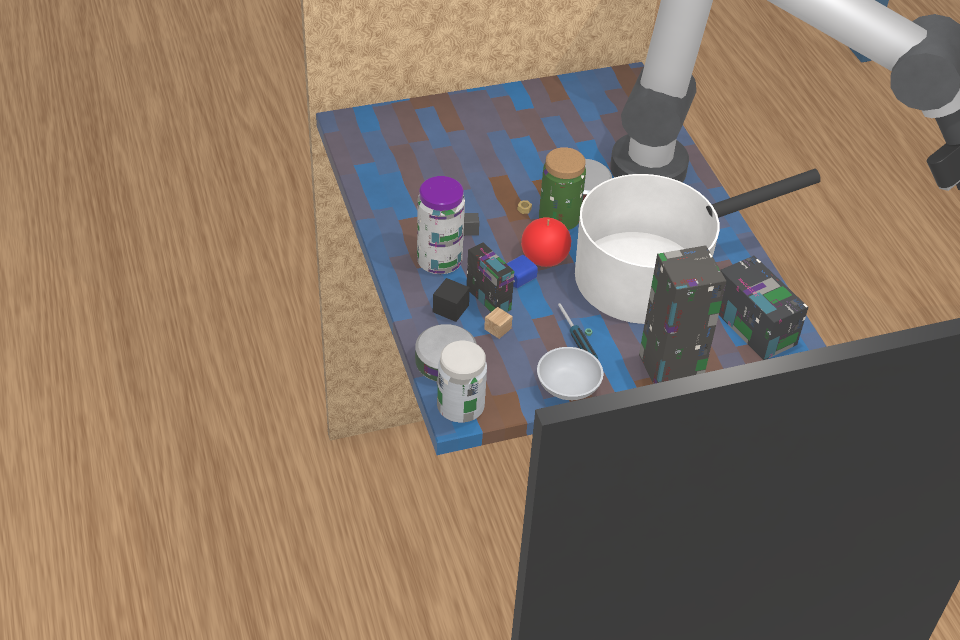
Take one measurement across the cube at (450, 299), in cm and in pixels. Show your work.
Physical size ≈ 5.2 cm
Edges: (434, 292), (467, 306)
Apparent size = sqrt((467 - 434)^2 + (306 - 292)^2) = 36 px
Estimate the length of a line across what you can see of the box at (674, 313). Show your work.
Physical size ≈ 9.5 cm
Edges: (647, 308), (716, 321)
Apparent size = sqrt((716 - 647)^2 + (321 - 308)^2) = 70 px
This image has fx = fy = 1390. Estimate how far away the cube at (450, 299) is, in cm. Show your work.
Depth = focal length * physical size / apparent size = 1390 * 5.2 / 36 = 200.8 cm
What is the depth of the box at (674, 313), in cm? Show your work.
Depth = focal length * physical size / apparent size = 1390 * 9.5 / 70 = 188.6 cm
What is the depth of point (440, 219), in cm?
196.7
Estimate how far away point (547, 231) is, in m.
2.028
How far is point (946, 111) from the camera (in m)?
1.954
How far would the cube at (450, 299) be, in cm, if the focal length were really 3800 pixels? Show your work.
Depth = focal length * physical size / apparent size = 3800 * 5.2 / 36 = 548.9 cm
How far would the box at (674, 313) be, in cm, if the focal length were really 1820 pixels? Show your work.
Depth = focal length * physical size / apparent size = 1820 * 9.5 / 70 = 247.0 cm
